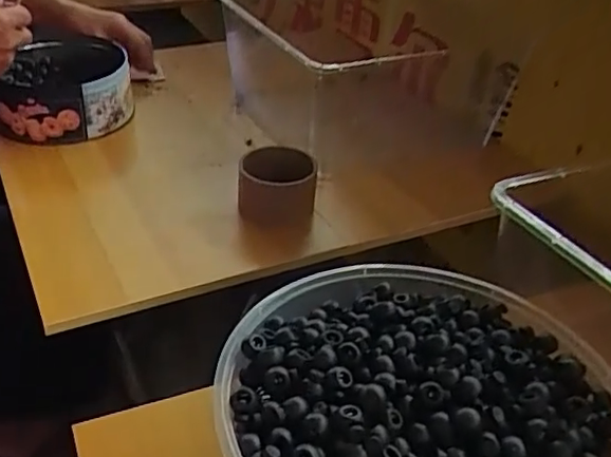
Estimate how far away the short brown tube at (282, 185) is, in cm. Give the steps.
Edges: (238, 185), (316, 185)
Physical span ≈ 8.5 cm
Span in pixels = 316 - 238 = 78 px
Focal length ≈ 630 px
Depth = focal length × physical span / span in pixels = 630 × 8.5 / 78 = 68.7 cm
